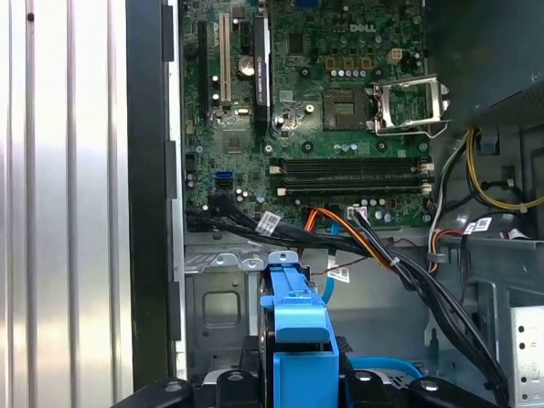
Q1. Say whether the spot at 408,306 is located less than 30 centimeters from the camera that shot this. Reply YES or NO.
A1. NO

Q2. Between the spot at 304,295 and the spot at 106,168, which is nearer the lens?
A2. the spot at 304,295

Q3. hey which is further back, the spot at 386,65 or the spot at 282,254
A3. the spot at 386,65

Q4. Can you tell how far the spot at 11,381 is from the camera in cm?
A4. approx. 33.7 centimeters

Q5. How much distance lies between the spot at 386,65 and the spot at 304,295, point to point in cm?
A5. approx. 30.8 centimeters

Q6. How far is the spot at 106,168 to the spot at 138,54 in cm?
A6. approx. 19.6 centimeters

